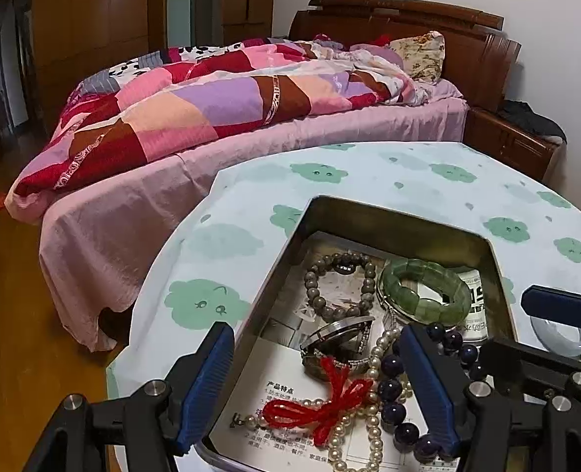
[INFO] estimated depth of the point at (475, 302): 0.195 meters
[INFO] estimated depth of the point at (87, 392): 0.680 meters
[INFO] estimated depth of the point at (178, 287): 0.210 meters
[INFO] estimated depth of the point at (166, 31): 2.199 meters
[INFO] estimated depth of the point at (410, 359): 0.097 meters
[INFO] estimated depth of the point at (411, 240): 0.231 meters
